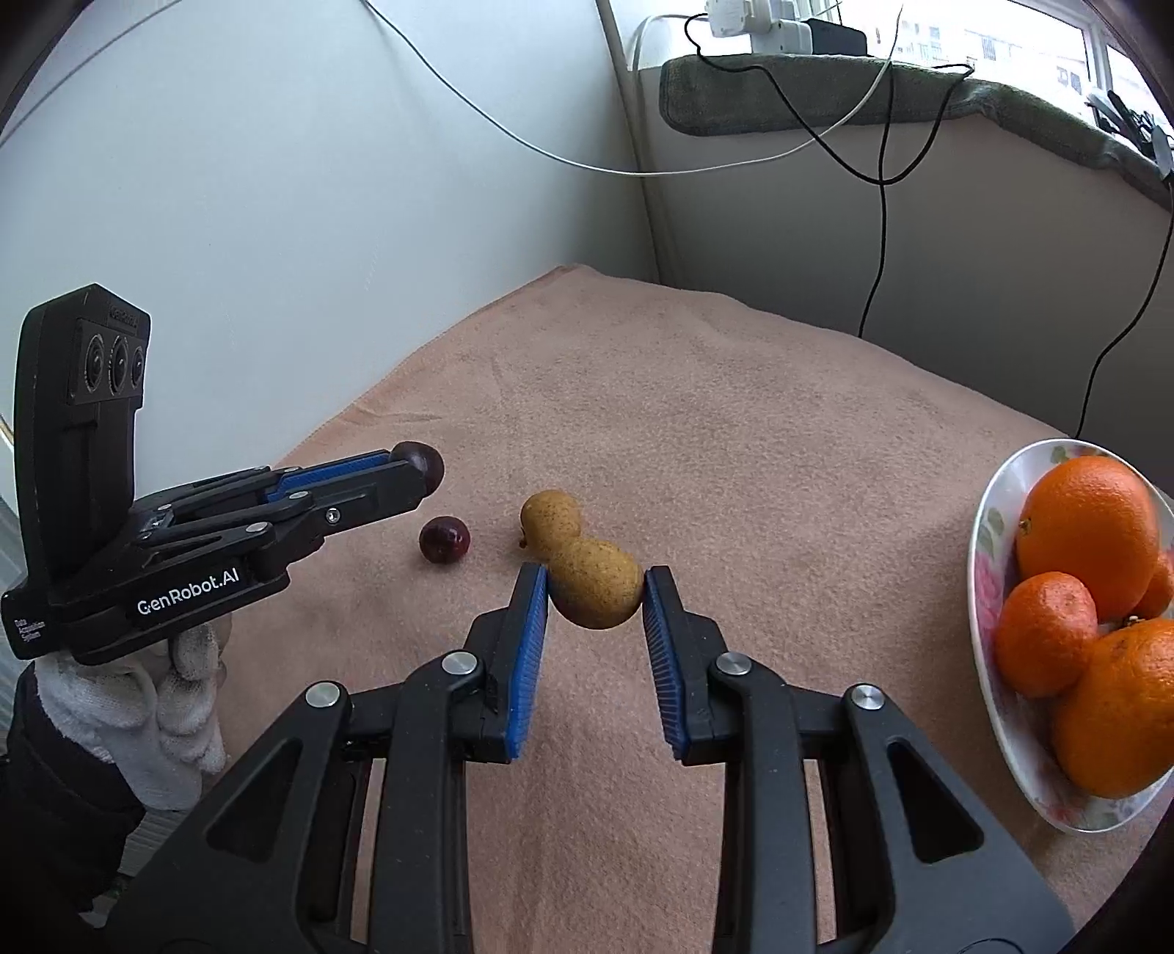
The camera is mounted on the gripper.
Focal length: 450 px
> If the two were slid sideways, each keeping its distance from the camera, until they overlapped in the picture, which of the tan speckled round fruit @ <596, 584> or the dark little fruit @ <446, 538> would be partly hidden?
the dark little fruit
> If the camera moved only as far as the tan speckled round fruit @ <596, 584> is away, would it still fall short of the dark little fruit @ <446, 538>?
yes
